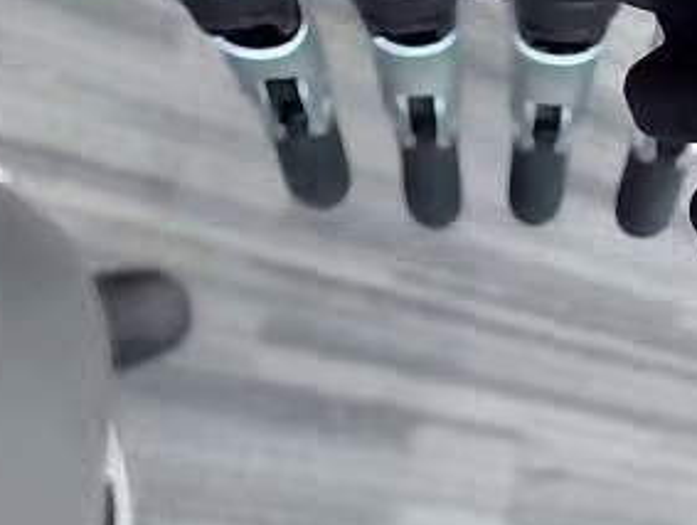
1. Any idea how far the point at x=392, y=292 is from the point at x=181, y=351? Use mm.
165 millimetres.
2. Tell me how far into the scene the point at x=424, y=341 sits, measured from the camera. Use mm.
604 millimetres.
3. What's the distance from my viewpoint to the point at x=392, y=292? Use mm.
604 millimetres.
4. i need the depth for the point at x=181, y=351
Use mm.
558 millimetres.
5. Is the point at x=183, y=186 at less than 400 millimetres from the camera? Yes or no?
No.
6. what depth is the point at x=262, y=223 at
Use mm.
587 millimetres.
